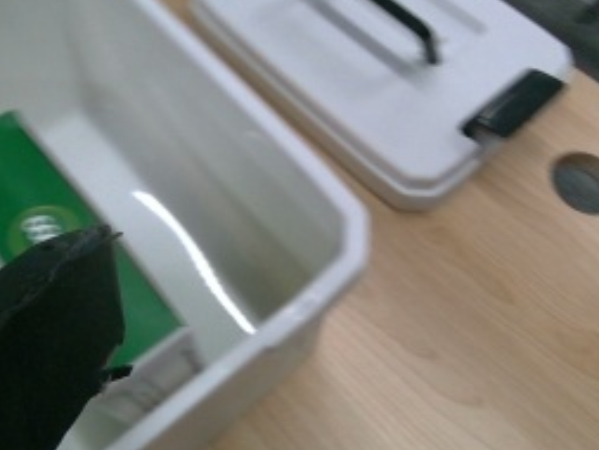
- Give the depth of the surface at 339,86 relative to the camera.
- 32 cm
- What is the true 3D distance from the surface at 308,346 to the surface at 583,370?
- 15 cm
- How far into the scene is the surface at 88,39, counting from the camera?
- 30 cm
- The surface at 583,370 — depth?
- 27 cm
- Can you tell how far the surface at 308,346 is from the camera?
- 26 cm
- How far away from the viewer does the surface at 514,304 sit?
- 29 cm
